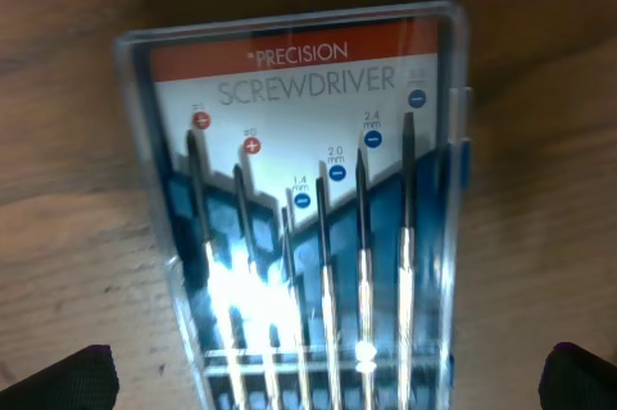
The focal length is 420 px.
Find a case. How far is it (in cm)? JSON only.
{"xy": [295, 109], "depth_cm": 9.9}
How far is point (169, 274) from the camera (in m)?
0.122
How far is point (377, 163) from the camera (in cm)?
10.2
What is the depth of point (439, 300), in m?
0.115
